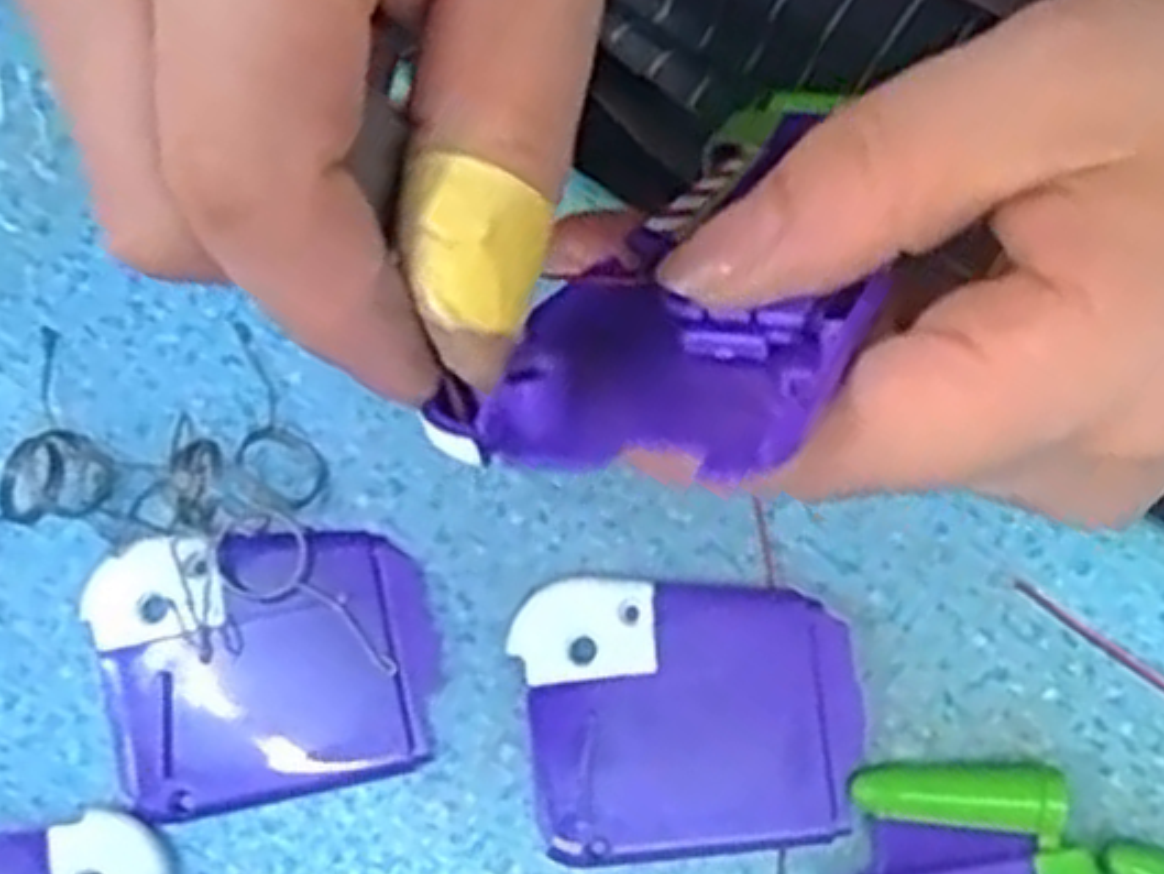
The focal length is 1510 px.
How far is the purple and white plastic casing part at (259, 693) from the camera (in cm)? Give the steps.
Edge pixels: (101, 675), (437, 675)
Real size ≈ 6.2 cm
Size in pixels = 437 - 101 = 336 px
Distance = focal length × real size / size in pixels = 1510 × 6.2 / 336 = 27.9 cm
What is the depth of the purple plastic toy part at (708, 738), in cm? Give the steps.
Edge pixels: (525, 716), (866, 716)
Real size ≈ 6.3 cm
Size in pixels = 866 - 525 = 341 px
Distance = focal length × real size / size in pixels = 1510 × 6.3 / 341 = 27.9 cm
